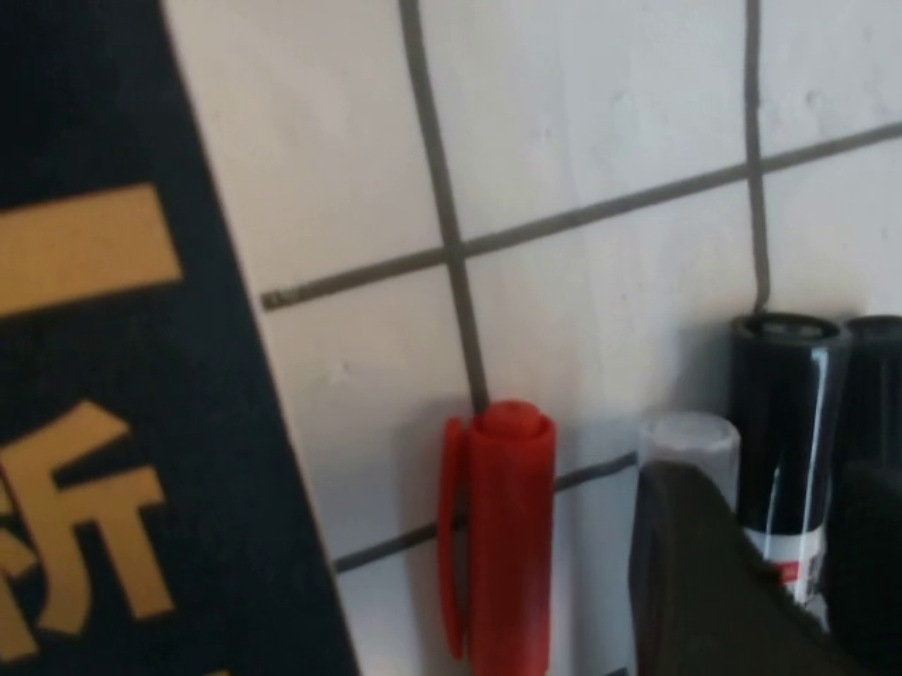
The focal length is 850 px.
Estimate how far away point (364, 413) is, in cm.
12.1
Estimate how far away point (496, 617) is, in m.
0.125
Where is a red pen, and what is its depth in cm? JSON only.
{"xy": [502, 458], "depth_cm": 11.7}
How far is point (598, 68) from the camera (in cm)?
12.2
